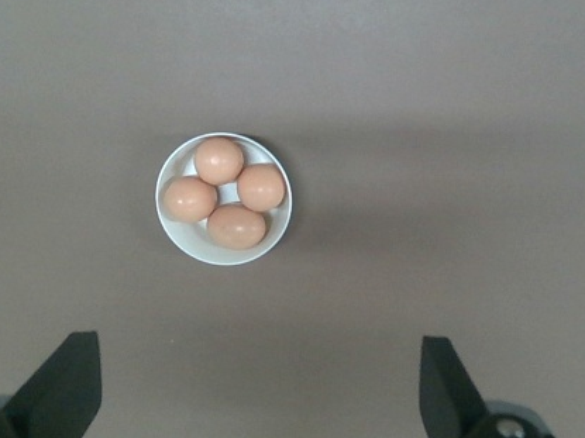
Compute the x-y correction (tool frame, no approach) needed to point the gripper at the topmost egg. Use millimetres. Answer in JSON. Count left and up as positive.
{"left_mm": 57, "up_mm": 20}
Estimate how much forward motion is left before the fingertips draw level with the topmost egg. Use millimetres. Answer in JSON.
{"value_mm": 303}
